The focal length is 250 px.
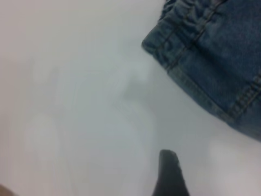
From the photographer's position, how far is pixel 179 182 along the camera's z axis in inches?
3.68

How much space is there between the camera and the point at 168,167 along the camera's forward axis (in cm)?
10.4
